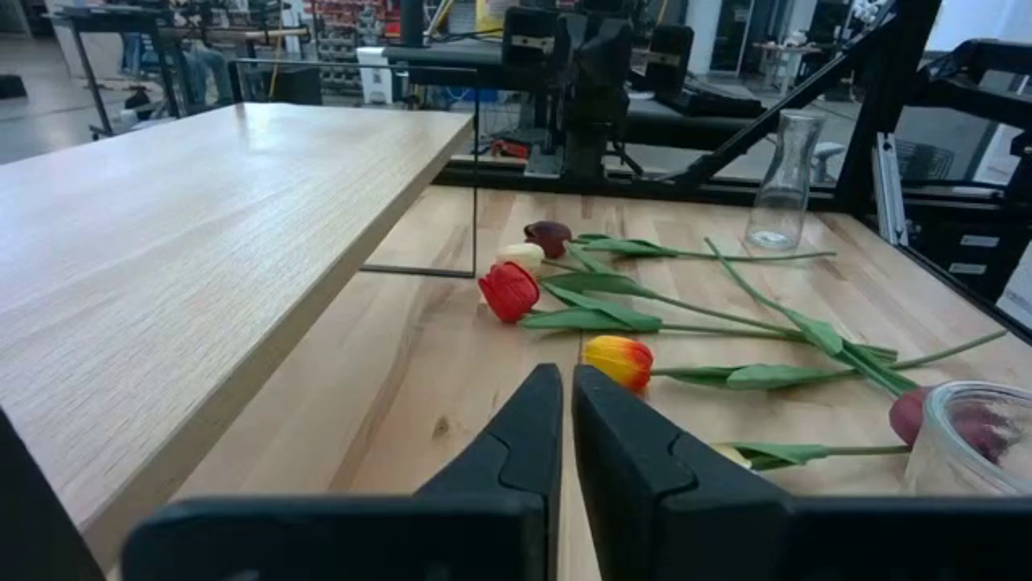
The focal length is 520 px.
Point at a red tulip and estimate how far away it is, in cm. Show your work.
Location: (510, 291)
Opposite edges: (490, 271), (528, 310)
Apparent span = √((528 − 490)² + (310 − 271)²) = 54 px
Real span ≈ 4.3 cm
Distance = focal length × real span ÷ apparent span = 520 × 4.3 ÷ 54 = 41.4 cm
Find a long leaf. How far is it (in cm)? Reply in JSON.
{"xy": [647, 323], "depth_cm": 41.0}
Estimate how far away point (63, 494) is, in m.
0.087
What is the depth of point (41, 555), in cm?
7.4
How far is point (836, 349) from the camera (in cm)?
36.6
